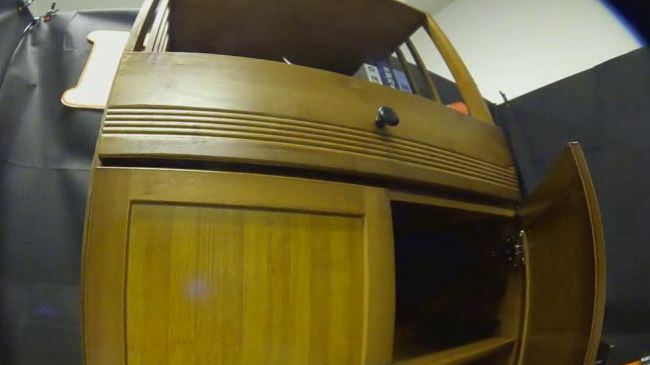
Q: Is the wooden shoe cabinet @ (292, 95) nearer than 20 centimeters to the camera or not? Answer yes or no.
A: no
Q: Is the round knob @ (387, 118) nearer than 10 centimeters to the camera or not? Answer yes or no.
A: no
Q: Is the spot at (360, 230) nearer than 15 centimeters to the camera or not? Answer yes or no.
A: no
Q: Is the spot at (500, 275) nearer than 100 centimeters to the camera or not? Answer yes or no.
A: yes
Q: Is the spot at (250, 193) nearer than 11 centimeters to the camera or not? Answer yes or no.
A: no
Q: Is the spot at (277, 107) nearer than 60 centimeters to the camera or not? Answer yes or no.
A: yes
